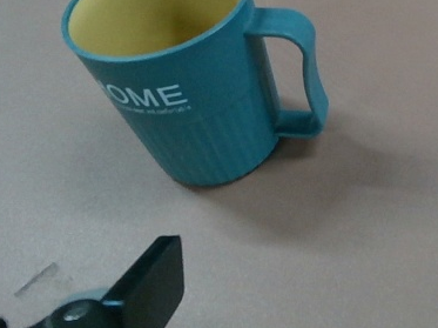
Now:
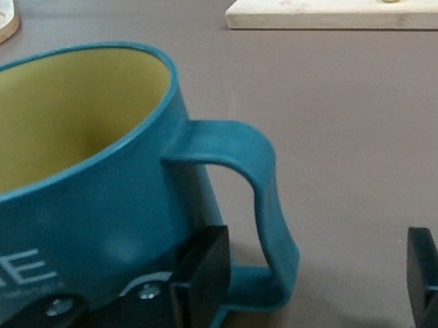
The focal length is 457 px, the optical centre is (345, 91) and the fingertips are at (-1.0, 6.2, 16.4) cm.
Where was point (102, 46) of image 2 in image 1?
out of view
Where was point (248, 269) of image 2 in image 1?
[292, 111]
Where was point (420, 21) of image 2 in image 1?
out of view
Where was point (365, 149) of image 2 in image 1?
[379, 32]
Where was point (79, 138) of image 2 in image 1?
[170, 18]
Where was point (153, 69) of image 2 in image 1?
out of view
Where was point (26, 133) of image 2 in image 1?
[136, 14]
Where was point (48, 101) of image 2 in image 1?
out of view
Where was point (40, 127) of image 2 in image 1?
[145, 10]
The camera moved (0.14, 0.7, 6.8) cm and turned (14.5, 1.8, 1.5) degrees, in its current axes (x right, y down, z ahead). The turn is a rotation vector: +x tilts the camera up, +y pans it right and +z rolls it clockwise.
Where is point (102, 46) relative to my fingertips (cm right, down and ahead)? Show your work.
Match in image 1: out of view, so can't triangulate
Depth by eye ≈ 16.5 cm
Right of the camera = (x - centre x) · depth / focal length = (102 - 345) · 16.5 / 457 = -8.8 cm
Down from the camera = (y - centre y) · depth / focal length = (46 - 91) · 16.5 / 457 = -1.6 cm
From the fingertips = (right, down, depth) - fingertips = (-8.8, -1.6, 16.5) - (-1.0, 6.2, 16.4) = (-7.8, -7.8, 0.1) cm
If I closed now, would that point be between the fingertips? no
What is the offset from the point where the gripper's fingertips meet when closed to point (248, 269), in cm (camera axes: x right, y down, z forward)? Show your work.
Match in image 1: (292, 111)
Lens distortion: small
With the camera's turn undone = (292, 111) rotated by (-14.5, -1.8, -1.5) degrees = (277, 233)
Parallax in y = 233 - 269 = -36 px
Pixels from centre = 233 - 91 = 142 px
Depth = (focal length · move down - pixels from centre · move ahead) / parallax = (457 · 0.7 - 142 · 6.8) / (-36) = (319.9 - 965.6) / (-36) = -645.7 / (-36) = 17.9 cm
Right of the camera = (x - centre x) · depth / focal length = (248 - 345) · 17.9 / 457 = -3.8 cm
Down from the camera = (y - centre y) · depth / focal length = (269 - 91) · 17.9 / 457 = 7.0 cm
From the fingertips = (right, down, depth) - fingertips = (-3.8, 7.0, 17.9) - (-1.0, 6.2, 16.4) = (-2.8, 0.8, 1.5) cm
If I closed now, would that point be between the fingertips? maybe
